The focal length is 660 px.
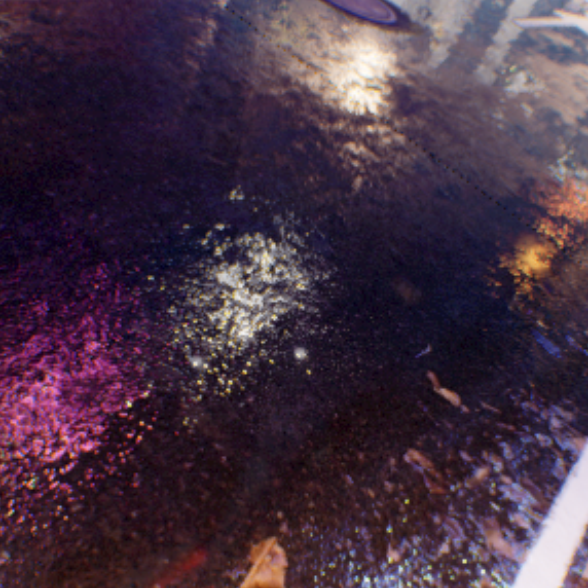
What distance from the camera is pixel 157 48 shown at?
4286 mm

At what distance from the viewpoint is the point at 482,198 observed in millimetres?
4460

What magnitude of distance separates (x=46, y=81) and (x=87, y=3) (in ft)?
3.95

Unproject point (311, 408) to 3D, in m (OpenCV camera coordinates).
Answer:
(0.07, 0.43, 2.40)

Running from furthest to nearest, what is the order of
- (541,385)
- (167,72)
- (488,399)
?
(167,72) → (541,385) → (488,399)

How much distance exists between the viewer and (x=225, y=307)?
265 centimetres

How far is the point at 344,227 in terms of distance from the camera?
137 inches

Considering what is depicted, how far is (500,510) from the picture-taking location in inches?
92.3

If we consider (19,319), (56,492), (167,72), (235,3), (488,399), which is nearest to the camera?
(56,492)

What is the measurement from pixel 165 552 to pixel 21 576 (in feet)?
1.20

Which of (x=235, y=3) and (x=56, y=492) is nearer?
(x=56, y=492)

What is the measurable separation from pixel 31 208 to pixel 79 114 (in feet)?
2.82

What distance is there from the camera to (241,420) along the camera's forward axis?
7.33ft

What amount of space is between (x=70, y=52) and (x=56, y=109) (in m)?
0.68

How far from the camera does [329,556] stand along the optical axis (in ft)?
6.40

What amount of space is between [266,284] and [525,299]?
1.61 meters

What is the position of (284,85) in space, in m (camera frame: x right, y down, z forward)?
(-0.05, -1.40, 4.63)

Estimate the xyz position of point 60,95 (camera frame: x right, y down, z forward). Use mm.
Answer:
(-1151, -968, 3422)

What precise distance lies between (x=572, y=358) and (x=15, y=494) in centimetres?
271

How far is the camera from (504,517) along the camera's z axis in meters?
2.33

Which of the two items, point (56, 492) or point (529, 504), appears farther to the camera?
point (529, 504)

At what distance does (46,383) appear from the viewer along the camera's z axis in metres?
2.07

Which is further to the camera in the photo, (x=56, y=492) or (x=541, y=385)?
(x=541, y=385)
